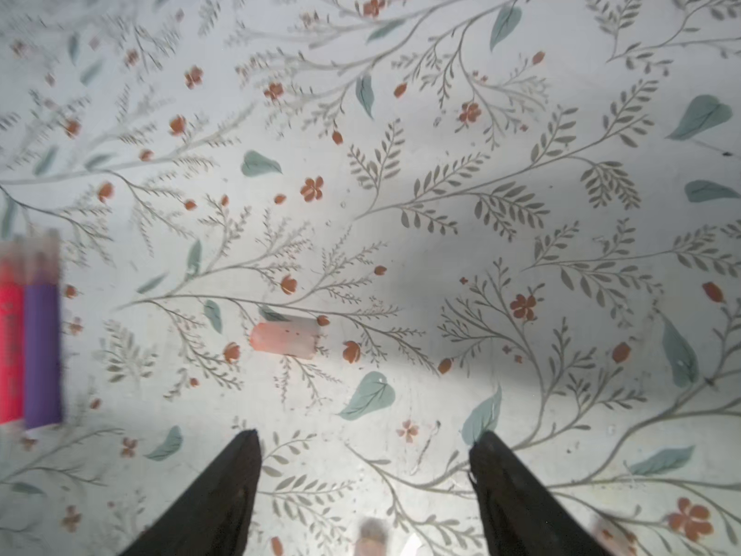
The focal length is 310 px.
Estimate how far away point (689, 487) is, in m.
0.138
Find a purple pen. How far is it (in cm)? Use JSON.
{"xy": [42, 248], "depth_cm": 23.4}
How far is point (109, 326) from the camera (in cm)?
21.7
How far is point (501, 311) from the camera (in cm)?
16.7
